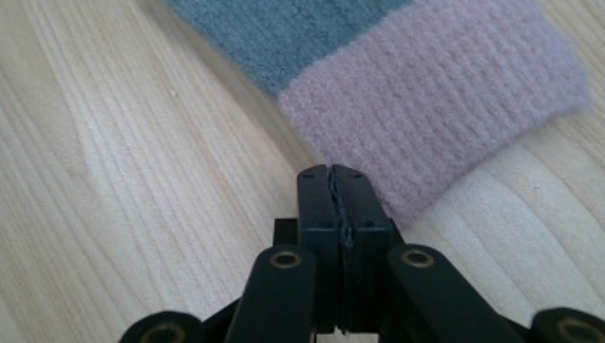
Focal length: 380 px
Query: Does the pale pink cuff seen at (438,109) sit beyond the 43 millimetres mark from the camera?
[A] Yes
[B] No
Result: A
Query: From the camera, how far is the surface at (180,76)?
[A] 21 millimetres
[B] 38 millimetres
[C] 69 millimetres
[D] 124 millimetres
Result: D
Query: Range to the surface at (560,294)?
[A] 64 millimetres
[B] 115 millimetres
Result: B
Query: From the camera, how far is the surface at (562,294)?
[A] 399 millimetres
[B] 115 millimetres
[C] 214 millimetres
Result: B
Query: What's the depth to the surface at (397,142)?
[A] 171 millimetres
[B] 104 millimetres
[C] 283 millimetres
Result: B
Query: Depth estimate for the surface at (411,174), please.
[A] 155 millimetres
[B] 102 millimetres
[C] 67 millimetres
[D] 236 millimetres
Result: B
